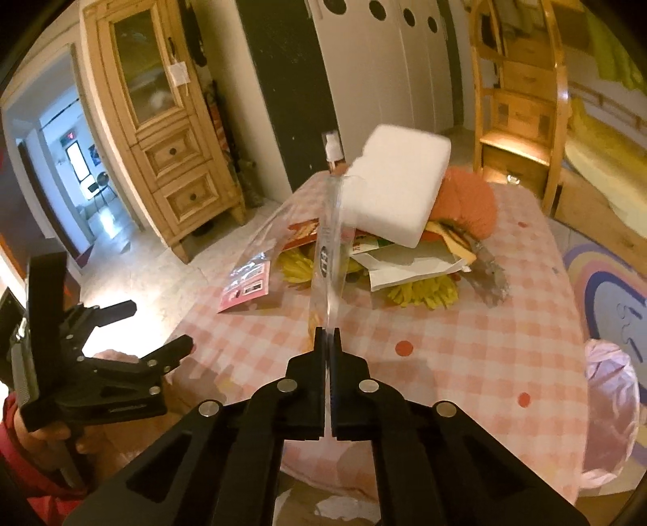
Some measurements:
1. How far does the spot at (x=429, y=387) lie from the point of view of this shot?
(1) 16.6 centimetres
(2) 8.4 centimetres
(1)
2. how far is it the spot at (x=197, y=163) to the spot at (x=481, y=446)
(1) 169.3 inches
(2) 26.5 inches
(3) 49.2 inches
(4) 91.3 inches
(3)
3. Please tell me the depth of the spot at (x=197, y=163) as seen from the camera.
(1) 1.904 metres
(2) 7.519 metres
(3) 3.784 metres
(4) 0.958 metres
(4)
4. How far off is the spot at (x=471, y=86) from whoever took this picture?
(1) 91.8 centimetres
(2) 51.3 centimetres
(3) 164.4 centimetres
(3)
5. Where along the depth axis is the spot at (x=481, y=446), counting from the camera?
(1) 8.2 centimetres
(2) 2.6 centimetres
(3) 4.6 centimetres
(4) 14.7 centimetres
(3)
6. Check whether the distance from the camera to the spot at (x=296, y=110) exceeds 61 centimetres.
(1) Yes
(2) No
(1)
